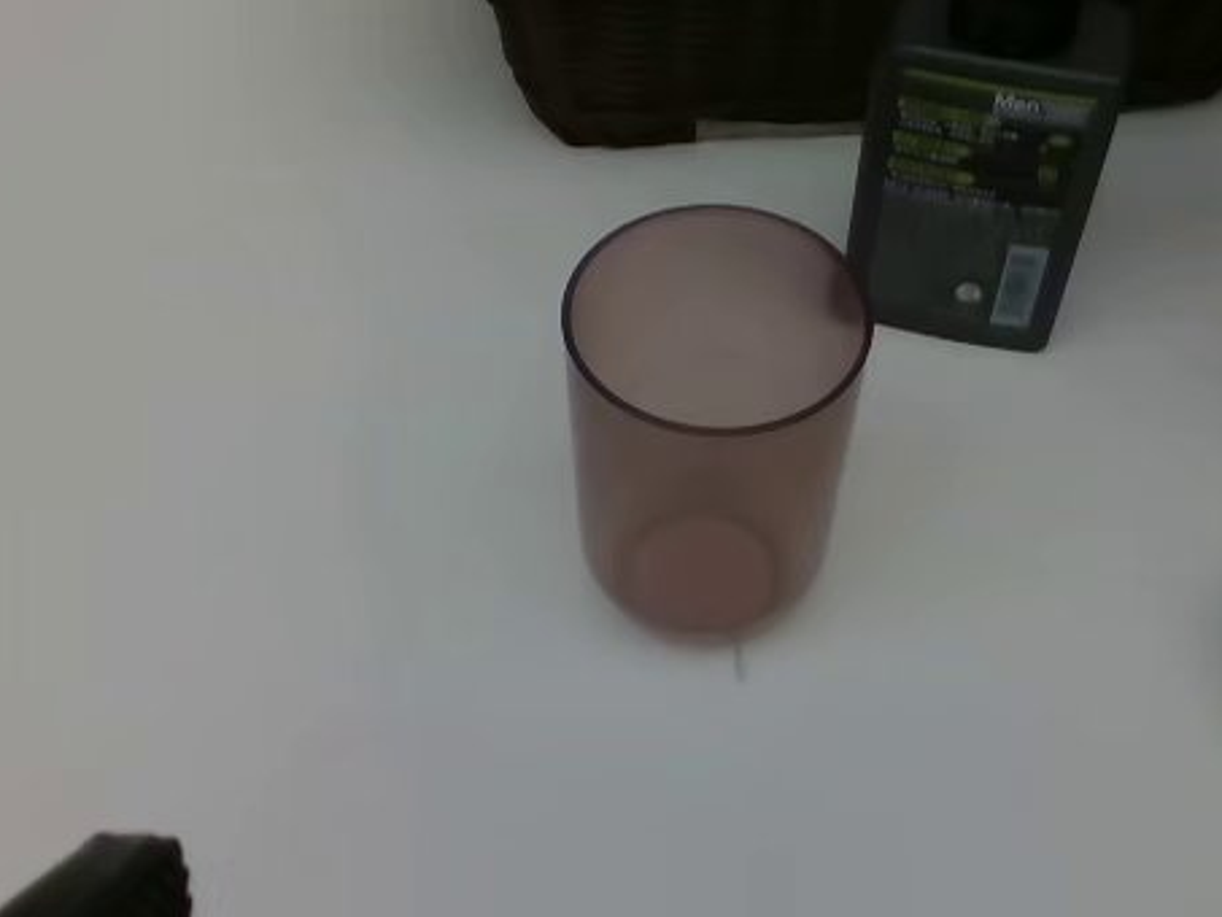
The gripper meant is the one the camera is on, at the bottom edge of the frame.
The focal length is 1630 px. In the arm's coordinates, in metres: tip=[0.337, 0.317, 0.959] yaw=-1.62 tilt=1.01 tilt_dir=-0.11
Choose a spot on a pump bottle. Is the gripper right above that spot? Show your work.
Pump bottle: pixel (996, 198)
Spot straight below the gripper: below the image
Gap right in the image ≈ 0.102 m
Gap up in the image ≈ 0.262 m
Image right, in the arm's axes = (cos(yaw), sin(yaw)) = (cos(-1.62), sin(-1.62)) = (-0.049, -0.999)
Image up, in the arm's axes = (-sin(yaw), cos(yaw)) = (0.999, -0.049)
Move = gap right × image right + gap up × image up = 0.102 × (-0.049, -0.999) + 0.262 × (0.999, -0.049) = (0.257, -0.115) m
Goal = tip + move = (0.337, 0.317) + (0.257, -0.115) = (0.594, 0.202) m
Length of the move = √(0.257² + (-0.115)²) = 0.282 m
Lined up (within 0.02 m)? 0.282 ≥ 0.02, so no
